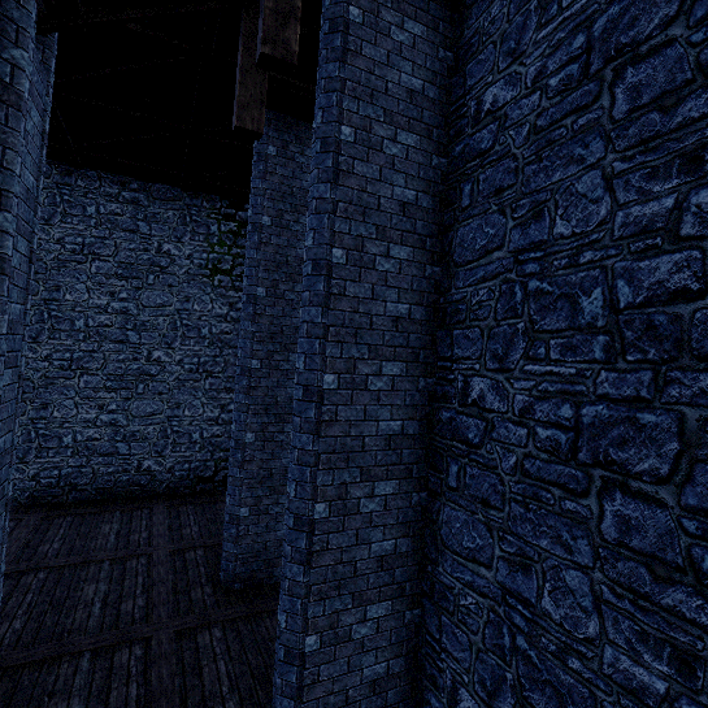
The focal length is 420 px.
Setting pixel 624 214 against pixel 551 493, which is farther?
pixel 551 493

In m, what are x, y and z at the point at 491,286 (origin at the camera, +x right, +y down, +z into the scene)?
(1.58, -0.79, 4.69)

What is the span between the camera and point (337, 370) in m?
4.97

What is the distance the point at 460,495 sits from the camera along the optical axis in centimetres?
500

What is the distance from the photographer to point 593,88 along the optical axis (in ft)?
11.9

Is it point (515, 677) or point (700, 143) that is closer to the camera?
point (700, 143)

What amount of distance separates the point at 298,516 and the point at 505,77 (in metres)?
5.64

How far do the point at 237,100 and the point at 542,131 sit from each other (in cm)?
368

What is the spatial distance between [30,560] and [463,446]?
9877 mm

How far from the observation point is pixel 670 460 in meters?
2.99

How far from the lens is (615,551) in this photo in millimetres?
3329

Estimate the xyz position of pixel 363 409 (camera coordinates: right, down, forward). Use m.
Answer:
(0.11, 0.67, 5.14)

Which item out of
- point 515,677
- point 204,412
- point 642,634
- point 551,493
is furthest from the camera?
point 204,412

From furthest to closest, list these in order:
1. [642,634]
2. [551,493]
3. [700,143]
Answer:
1. [551,493]
2. [642,634]
3. [700,143]

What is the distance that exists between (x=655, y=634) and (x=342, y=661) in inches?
138

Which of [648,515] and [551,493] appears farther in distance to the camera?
[551,493]

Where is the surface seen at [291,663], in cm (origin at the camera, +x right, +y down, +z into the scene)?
(-71, 352, 494)

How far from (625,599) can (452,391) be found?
8.47ft

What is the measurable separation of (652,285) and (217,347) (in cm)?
1308

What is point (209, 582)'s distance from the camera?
28.9 ft

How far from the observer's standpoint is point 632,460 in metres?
3.23

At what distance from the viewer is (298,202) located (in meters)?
8.89

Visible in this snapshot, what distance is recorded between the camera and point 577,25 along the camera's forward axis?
3812mm
